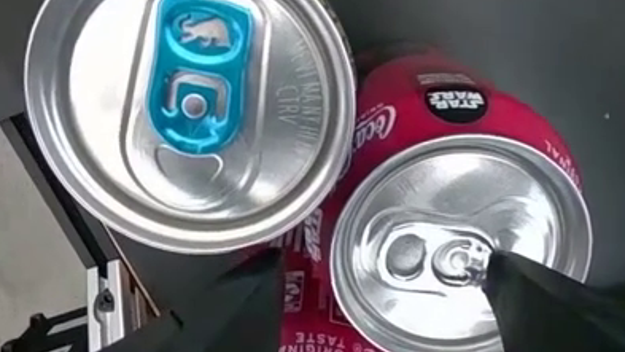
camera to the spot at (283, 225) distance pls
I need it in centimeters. It's 9.3 cm away.
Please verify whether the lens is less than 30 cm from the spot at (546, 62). Yes
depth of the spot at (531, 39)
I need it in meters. The camera is 0.207 m from the spot at (531, 39).
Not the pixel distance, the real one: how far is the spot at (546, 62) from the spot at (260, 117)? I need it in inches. Just about 6.5 in.
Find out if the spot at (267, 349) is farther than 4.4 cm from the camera Yes
